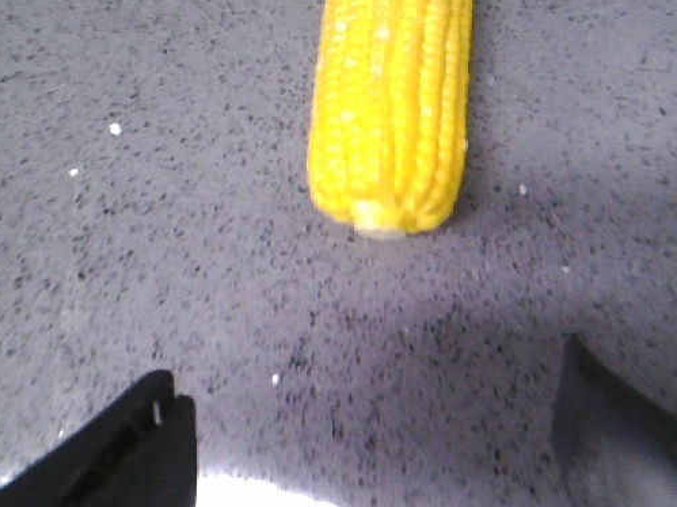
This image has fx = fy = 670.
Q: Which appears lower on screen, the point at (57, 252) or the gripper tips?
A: The gripper tips.
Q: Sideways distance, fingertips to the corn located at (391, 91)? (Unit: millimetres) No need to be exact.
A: Right 6 millimeters.
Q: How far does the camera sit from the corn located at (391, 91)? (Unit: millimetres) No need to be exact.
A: 203 millimeters.
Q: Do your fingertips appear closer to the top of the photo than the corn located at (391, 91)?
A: No.
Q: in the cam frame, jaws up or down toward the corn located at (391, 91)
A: Up.
